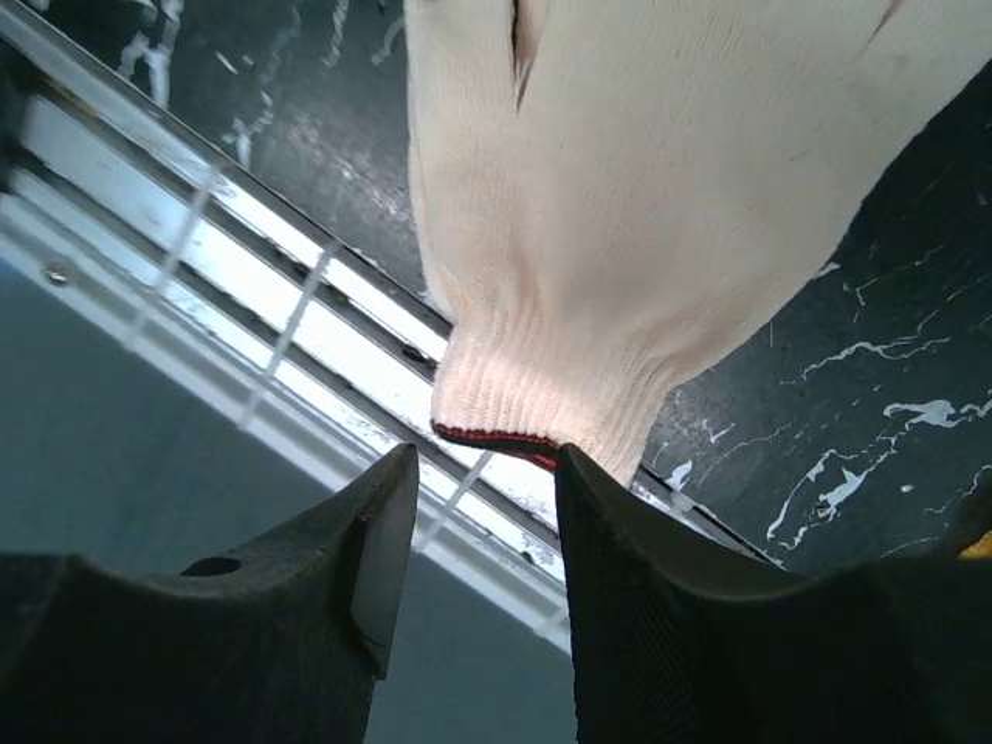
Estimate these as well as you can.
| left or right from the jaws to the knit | right |
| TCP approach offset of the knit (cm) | 7.2 |
